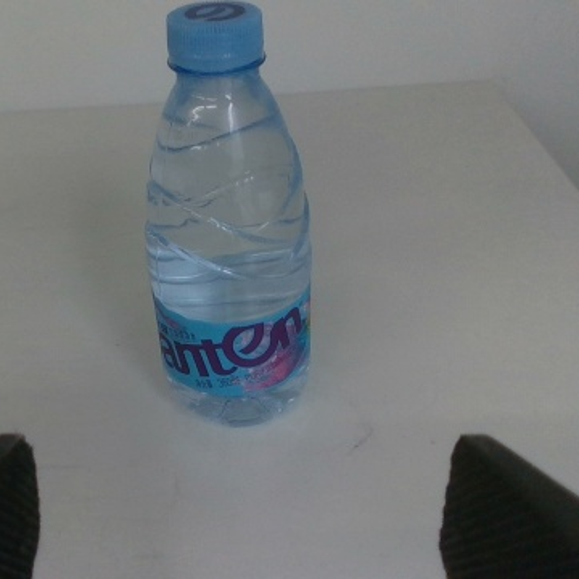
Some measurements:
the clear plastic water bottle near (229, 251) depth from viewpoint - 26.3 cm
